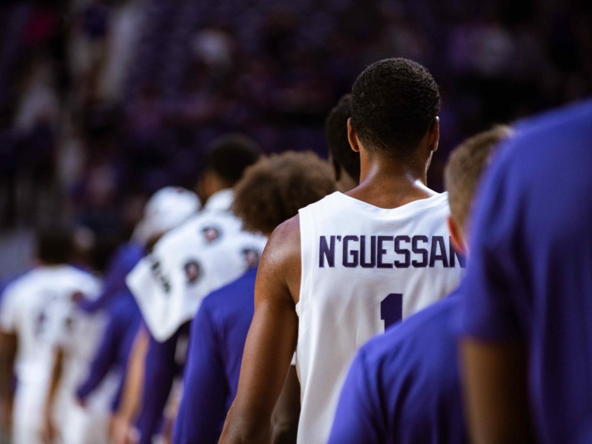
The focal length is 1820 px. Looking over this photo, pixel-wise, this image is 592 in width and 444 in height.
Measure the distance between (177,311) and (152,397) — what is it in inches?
24.5

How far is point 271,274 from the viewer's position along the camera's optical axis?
4.37 metres

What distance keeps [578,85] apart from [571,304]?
63.8ft

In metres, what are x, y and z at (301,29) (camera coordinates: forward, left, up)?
(26.95, -0.08, 2.84)

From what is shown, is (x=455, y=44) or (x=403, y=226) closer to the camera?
(x=403, y=226)

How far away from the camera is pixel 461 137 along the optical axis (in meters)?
21.1

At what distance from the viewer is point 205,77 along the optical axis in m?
25.1

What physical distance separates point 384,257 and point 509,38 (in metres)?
19.5

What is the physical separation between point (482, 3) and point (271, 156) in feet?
66.4

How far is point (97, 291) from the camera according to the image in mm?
13053

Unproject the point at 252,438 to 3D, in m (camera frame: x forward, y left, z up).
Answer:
(4.41, 0.11, -0.52)

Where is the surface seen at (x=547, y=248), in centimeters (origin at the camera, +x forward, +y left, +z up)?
(225, -31, -3)

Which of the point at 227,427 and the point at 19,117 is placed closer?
the point at 227,427

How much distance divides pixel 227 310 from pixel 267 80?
1803cm

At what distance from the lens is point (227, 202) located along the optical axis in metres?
7.55

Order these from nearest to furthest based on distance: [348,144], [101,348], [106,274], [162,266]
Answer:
1. [348,144]
2. [162,266]
3. [101,348]
4. [106,274]

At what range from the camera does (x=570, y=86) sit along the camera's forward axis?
21.7 meters

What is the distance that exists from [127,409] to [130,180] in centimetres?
1321

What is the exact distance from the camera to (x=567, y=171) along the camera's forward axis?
2.22 m

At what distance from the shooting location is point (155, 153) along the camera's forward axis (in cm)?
2313

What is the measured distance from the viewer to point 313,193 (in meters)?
5.73

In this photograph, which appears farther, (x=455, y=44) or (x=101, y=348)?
(x=455, y=44)

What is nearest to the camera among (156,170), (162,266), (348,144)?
(348,144)
